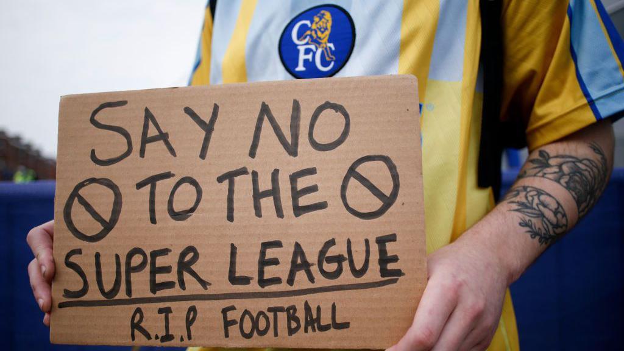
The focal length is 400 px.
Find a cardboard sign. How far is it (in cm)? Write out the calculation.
Pixel: (241, 216)
Opposite edges: (56, 228), (421, 200)
Apparent size = √((421 − 56)² + (228 − 200)²) = 366 px
Physical size ≈ 33.7 cm
Depth = focal length × physical size ÷ apparent size = 400 × 33.7 ÷ 366 = 36.8 cm
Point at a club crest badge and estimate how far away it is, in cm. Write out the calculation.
Pixel: (317, 42)
Opposite edges: (286, 69), (348, 15)
Apparent size = √((348 − 286)² + (69 − 15)²) = 82 px
Physical size ≈ 9.0 cm
Depth = focal length × physical size ÷ apparent size = 400 × 9.0 ÷ 82 = 43.9 cm
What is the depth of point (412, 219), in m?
0.352
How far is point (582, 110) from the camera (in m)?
0.408
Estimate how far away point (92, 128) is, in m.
0.395
